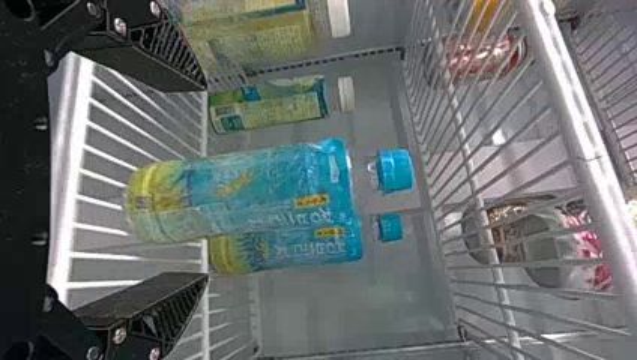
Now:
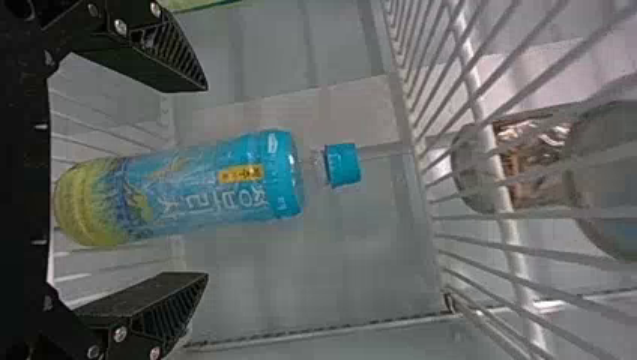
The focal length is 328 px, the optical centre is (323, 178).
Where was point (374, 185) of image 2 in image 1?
[402, 240]
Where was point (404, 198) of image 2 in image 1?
[425, 252]
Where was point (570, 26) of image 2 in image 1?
[547, 126]
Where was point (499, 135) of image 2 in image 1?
[490, 216]
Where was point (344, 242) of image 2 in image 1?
[379, 284]
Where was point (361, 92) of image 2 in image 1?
hidden
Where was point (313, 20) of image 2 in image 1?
[356, 114]
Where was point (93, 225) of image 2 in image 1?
[230, 262]
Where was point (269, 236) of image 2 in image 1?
[321, 277]
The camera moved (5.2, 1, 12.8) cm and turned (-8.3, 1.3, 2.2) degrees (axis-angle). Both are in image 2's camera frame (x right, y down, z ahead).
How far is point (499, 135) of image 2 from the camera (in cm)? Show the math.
Match in image 1: (490, 216)
Lens distortion: small
With the camera's turn undone = (490, 216) rotated by (8.3, -1.3, -2.2) degrees = (480, 162)
Parallax in y = 162 - 135 = 27 px
Pixels from centre = 162 - 178 = -16 px
Depth = (focal length × move down - pixels from centre × move ahead) / parallax = (328 × 1 - (-16) × 12.8) / 27 = (328 - (-204.8)) / 27 = 532.8 / 27 = 19.7 cm
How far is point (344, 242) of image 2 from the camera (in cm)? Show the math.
Match in image 1: (379, 284)
Lens distortion: small
With the camera's turn undone = (379, 284) rotated by (8.3, -1.3, -2.2) degrees = (373, 231)
Parallax in x = 373 - 344 = 29 px
Pixels from centre = 373 - 323 = 50 px
Depth = (focal length × move right - pixels from centre × move ahead) / parallax = (328 × 5.2 - 50 × 12.8) / 29 = (1705.6 - 640) / 29 = 1065.6 / 29 = 36.7 cm
